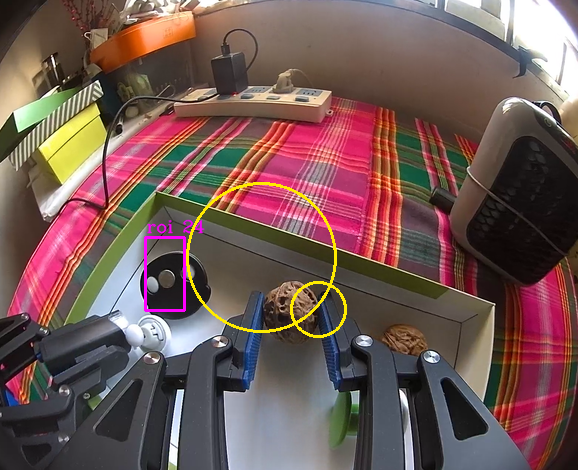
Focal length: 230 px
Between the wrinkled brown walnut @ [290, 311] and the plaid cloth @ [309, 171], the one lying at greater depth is the plaid cloth.
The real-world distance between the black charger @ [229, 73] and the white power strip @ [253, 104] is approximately 0.069 m.
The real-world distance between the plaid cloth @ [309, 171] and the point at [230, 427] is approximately 0.209 m.
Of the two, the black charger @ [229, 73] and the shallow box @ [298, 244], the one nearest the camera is the shallow box.
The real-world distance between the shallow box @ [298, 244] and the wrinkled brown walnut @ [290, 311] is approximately 0.037 m.
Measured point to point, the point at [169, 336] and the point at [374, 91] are 0.457 m apart.
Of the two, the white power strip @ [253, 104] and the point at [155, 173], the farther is the white power strip @ [253, 104].
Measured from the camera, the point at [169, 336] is 0.110 m away.
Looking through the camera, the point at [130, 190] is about 0.208 m away.
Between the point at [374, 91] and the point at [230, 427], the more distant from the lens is the point at [374, 91].
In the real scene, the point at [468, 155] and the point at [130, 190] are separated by 0.450 m, point to point.
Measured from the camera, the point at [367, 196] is 0.186 m away.
